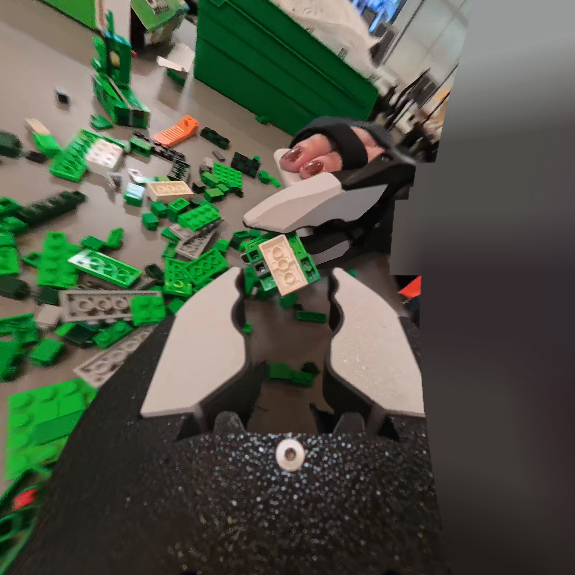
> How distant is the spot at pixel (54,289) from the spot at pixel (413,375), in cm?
~17.3 cm
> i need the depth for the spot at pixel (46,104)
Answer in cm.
~20.6 cm
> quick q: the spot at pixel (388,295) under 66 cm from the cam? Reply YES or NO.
YES
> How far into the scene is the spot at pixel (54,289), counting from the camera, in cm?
~12.9 cm
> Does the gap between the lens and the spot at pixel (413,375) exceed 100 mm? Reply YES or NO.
NO
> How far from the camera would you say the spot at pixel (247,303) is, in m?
~0.193 m
